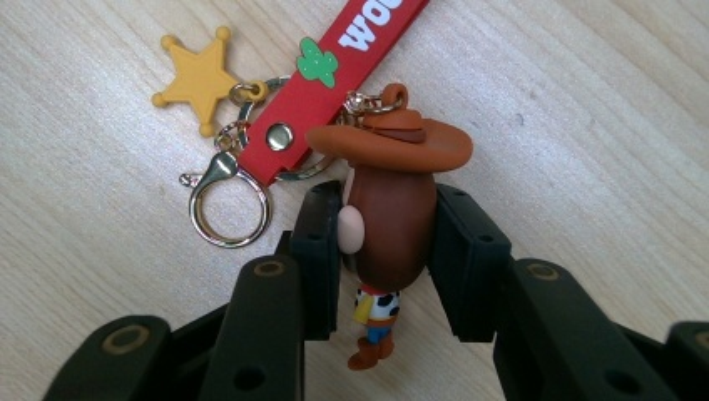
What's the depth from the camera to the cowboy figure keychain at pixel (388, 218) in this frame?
8.2 centimeters
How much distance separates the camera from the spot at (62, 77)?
10.3 centimeters
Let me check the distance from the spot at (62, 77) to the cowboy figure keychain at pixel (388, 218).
10.1 centimeters
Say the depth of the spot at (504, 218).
11.1 centimeters
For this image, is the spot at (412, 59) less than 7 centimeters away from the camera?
no
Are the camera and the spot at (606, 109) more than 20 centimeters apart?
no
